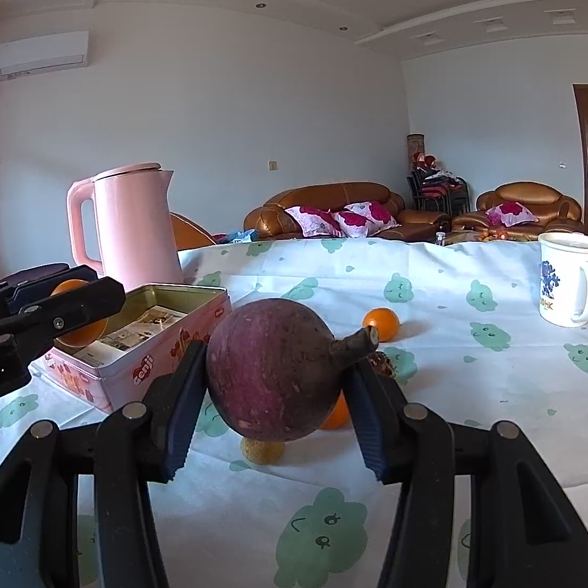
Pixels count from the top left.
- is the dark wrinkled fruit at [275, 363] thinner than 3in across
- yes
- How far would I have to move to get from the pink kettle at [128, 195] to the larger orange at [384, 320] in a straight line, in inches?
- 16.1in
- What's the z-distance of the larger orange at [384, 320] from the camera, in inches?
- 12.4in
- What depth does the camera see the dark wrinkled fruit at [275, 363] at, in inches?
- 3.6in
